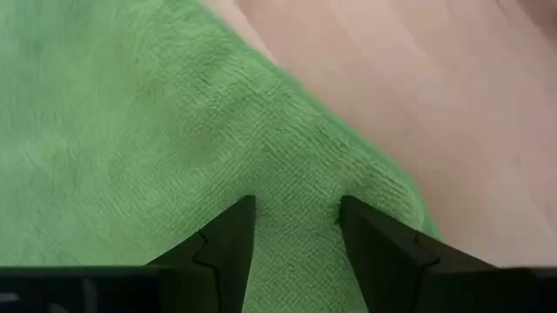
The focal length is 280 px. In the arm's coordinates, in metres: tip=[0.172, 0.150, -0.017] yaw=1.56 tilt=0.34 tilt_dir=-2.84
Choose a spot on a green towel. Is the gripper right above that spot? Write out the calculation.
Green towel: at (159, 125)
Going straight down, the gripper lands at: (304, 205)
Gap right in the image ≈ -0.058 m
Gap up in the image ≈ 0.031 m
Image right, in the arm's axes = (cos(yaw), sin(yaw)) = (cos(1.56), sin(1.56)) = (0.011, 1.000)
Image up, in the arm's axes = (-sin(yaw), cos(yaw)) = (-1.000, 0.011)
Move = gap right · image right + gap up · image up = -0.058 · (0.011, 1.000) + 0.031 · (-1.000, 0.011) = (-0.032, -0.058) m
Goal = tip + move = (0.172, 0.150) + (-0.032, -0.058) = (0.140, 0.092) m
Distance to move = √((-0.032)² + (-0.058)²) = 0.066 m
Lined up (within 0.02 m)? 0.066 ≥ 0.02, so no
